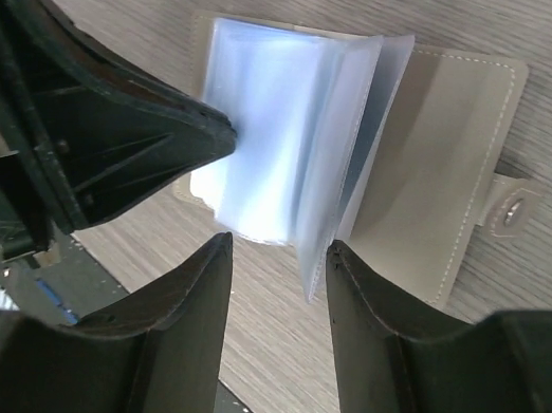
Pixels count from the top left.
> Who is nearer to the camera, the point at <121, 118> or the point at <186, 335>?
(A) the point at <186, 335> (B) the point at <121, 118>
A
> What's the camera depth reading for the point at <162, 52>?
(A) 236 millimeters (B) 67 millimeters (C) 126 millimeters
A
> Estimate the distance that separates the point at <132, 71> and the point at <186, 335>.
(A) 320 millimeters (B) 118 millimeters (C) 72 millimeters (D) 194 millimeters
B
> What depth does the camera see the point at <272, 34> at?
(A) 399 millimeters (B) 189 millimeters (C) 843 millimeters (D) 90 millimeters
B
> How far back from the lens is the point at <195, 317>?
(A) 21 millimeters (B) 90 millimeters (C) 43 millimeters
B
